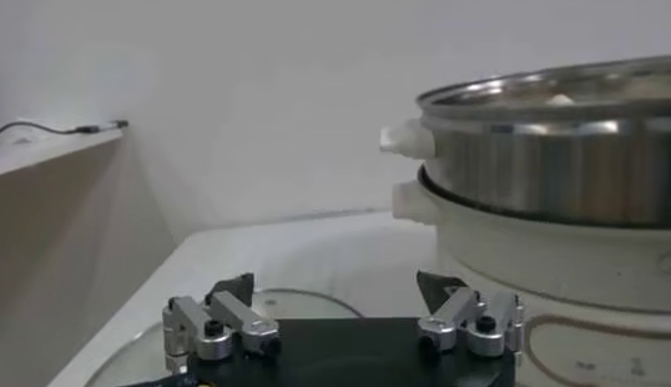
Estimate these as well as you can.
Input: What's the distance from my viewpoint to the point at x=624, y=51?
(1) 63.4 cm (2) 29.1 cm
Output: (1)
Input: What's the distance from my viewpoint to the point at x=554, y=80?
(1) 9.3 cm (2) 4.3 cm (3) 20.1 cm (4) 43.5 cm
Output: (4)
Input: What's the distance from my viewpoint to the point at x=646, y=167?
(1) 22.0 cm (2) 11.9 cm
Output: (1)
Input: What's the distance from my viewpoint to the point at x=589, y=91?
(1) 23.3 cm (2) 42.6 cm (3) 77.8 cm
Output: (2)
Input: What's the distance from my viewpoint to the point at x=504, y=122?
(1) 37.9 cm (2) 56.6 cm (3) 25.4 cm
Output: (3)
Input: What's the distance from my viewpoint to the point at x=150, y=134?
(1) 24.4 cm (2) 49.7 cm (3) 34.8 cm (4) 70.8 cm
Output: (4)
